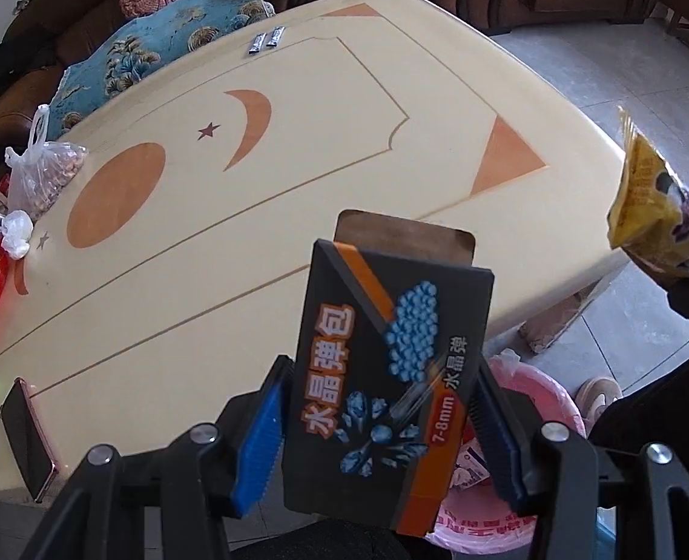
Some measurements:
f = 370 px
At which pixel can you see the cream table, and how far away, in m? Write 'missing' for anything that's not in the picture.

[320, 136], 0.420 m

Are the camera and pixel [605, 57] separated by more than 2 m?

No

